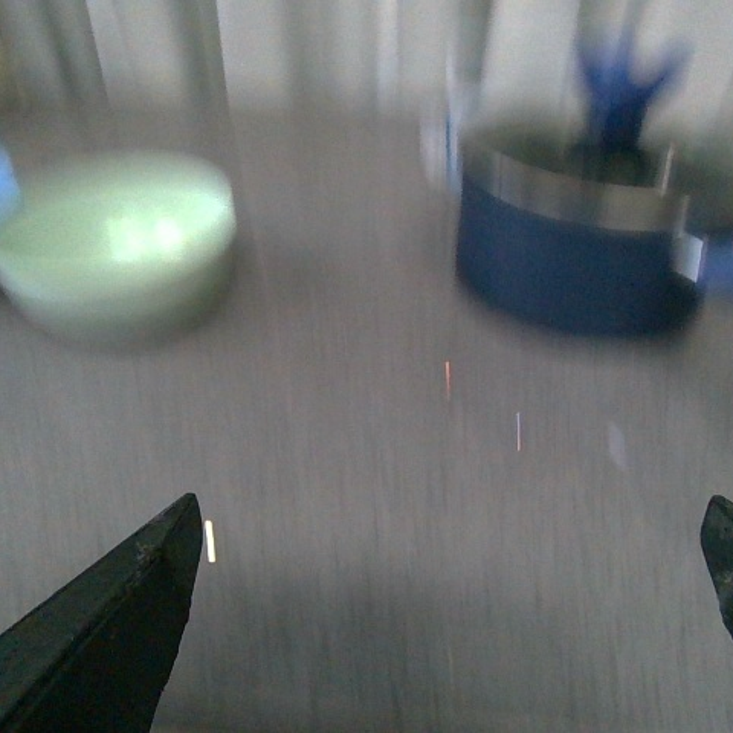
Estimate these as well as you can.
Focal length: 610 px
The approach-axis offset between the TCP and the green bowl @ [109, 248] is 0.299 m.
Laterally, the green bowl lies away from the gripper tips by 0.189 m to the left.
